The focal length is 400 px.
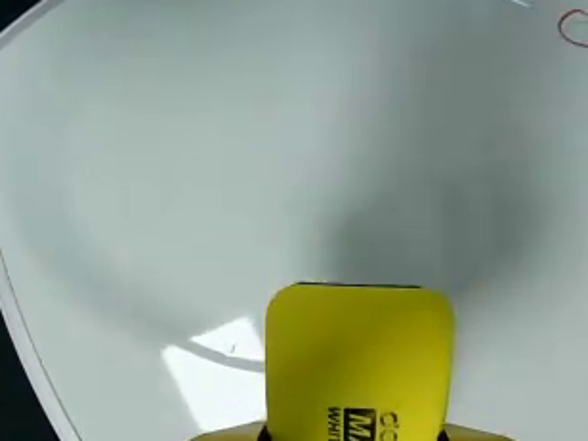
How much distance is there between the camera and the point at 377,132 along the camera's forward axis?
18.0 centimetres

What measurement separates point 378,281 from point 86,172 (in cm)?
15.9

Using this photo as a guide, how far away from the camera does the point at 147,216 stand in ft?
0.619

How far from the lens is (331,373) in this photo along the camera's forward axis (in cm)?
9.1

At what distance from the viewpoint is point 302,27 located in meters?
0.185

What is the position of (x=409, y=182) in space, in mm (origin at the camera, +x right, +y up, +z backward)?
(52, 18, -178)

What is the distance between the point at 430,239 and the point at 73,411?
21.9cm

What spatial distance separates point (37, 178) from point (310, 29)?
168mm

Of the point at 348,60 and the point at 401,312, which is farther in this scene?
the point at 348,60

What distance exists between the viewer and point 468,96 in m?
0.177

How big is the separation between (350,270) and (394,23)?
0.409ft

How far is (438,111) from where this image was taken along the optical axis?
178 millimetres

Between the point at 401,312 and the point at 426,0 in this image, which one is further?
the point at 426,0

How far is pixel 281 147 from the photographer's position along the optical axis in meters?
0.184

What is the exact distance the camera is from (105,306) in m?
0.190

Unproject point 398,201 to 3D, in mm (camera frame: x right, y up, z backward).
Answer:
(47, 9, -179)

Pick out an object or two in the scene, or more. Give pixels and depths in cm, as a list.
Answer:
- eraser (361, 428): 8.8 cm
